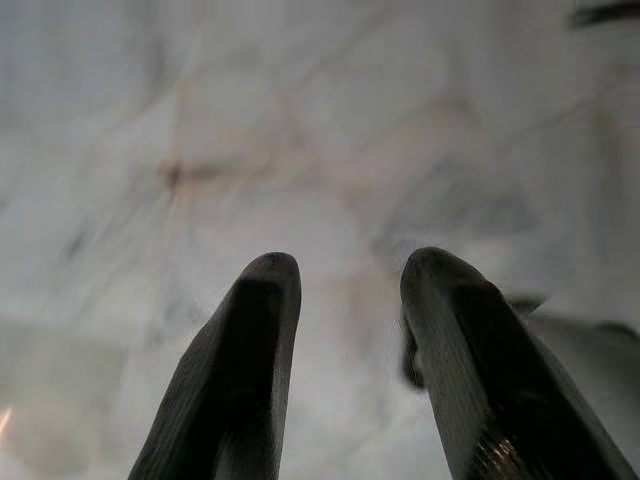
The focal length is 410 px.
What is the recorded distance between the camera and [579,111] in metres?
0.784

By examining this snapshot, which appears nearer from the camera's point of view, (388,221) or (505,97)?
(388,221)

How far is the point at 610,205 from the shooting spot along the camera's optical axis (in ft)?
2.518

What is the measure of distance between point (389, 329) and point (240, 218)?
309 mm

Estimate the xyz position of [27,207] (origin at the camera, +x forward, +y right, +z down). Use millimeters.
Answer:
(792, -577, -64)

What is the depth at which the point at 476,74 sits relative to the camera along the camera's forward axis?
0.778 m

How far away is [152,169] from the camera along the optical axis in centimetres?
74.5

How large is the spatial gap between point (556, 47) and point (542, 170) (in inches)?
9.81

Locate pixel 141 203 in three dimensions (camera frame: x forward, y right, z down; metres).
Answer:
(0.736, -0.328, -0.066)

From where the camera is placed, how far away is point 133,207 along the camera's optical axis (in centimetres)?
73.9

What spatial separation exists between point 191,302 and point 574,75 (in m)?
0.839

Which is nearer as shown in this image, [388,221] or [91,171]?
[388,221]

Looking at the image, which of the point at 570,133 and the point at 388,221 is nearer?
the point at 388,221

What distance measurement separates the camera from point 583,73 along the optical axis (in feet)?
2.585

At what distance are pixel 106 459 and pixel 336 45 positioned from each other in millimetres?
870

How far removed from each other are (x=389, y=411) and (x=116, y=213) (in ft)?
1.957

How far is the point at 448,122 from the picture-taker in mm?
756

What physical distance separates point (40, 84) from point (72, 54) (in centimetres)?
8.8

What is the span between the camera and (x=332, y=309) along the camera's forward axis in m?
0.677

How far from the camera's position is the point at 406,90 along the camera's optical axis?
0.763 meters

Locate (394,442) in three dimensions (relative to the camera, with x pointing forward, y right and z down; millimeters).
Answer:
(671, 119, 335)
